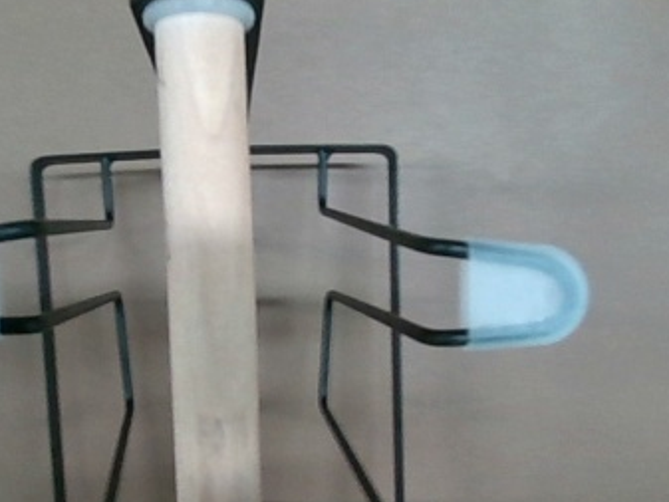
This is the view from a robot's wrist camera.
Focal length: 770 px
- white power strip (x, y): Can't see any white power strip.
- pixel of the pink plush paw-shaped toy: Not in the image.
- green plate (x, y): Not found.
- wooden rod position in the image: (207,336)
